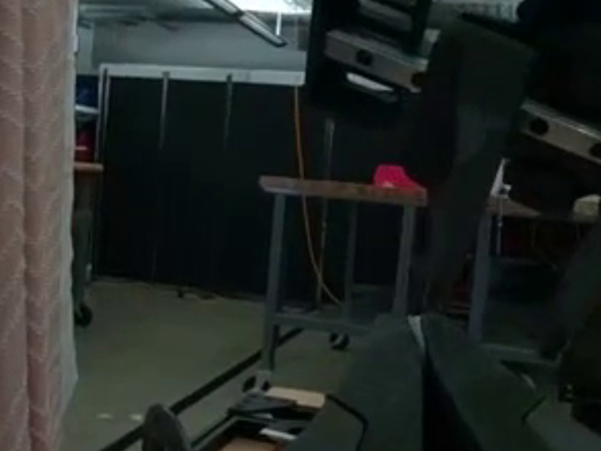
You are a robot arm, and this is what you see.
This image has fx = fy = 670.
Prompt: More than 1m between the camera and the spot at [318, 388]? Reply YES or NO.
Response: YES

Prompt: Find the depth of the spot at [308, 441]. Reply in plain English.
Response: Somewhere near 0.06m.

Prompt: what is distance of the spot at [17, 187] to the camera
Reply in plain English.
Response: Looks like 1.22m.

Prompt: Which object has the greater depth, the spot at [232, 29] or the spot at [323, 355]? Reply in plain English.
Response: The spot at [232, 29] is farther.

Prompt: Please estimate how far the spot at [232, 29] lies from the spot at [308, 441]. Reply in plain English.
Response: The distance is about 5.75m.

Prompt: Can you tell how far the spot at [181, 80] is from the camera? Reply in plain English.
Response: Looks like 5.24m.

Prompt: Give the 3D distance separating the spot at [181, 80] and the spot at [323, 355]. Reply in plain English.
Response: approx 2.69m

